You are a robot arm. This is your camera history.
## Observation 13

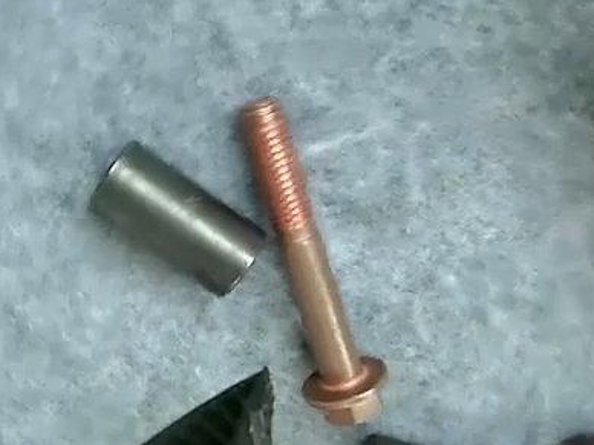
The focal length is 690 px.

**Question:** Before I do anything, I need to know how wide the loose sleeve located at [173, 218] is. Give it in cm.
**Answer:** 1.7 cm

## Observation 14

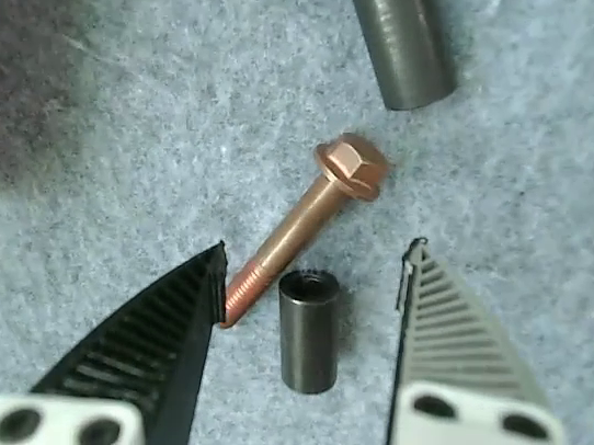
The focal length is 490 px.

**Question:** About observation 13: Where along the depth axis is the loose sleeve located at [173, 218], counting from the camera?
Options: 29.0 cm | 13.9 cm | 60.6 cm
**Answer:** 13.9 cm

